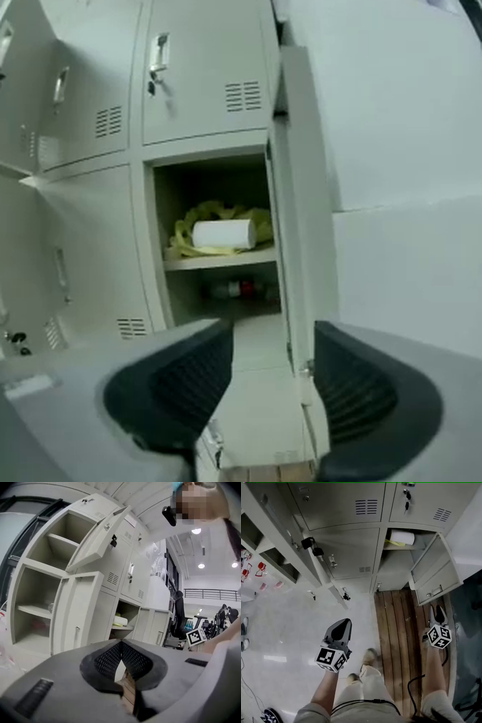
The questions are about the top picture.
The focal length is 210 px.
How far back from the lens is the spot at (x=214, y=79)? (Unit: cm)
=> 36.6
Tell me how far into the scene the spot at (x=114, y=66) sits, measured from the camera. (Unit: cm)
=> 37.9
Is the spot at (x=83, y=127) nearer to the point the photo was taken from than the spot at (x=354, y=258)?
=> No.
How far is the spot at (x=139, y=243) from me, looking through this camera? (Unit: cm)
=> 42.7
Need depth of the spot at (x=166, y=293) from the camera. (Unit: cm)
=> 46.3
The spot at (x=73, y=185) is how far from the camera? (Unit: cm)
=> 42.6
Estimate, in the real 3D scene, the distance from the spot at (x=214, y=79) to the spot at (x=354, y=258). (Unit: cm)
=> 43.5
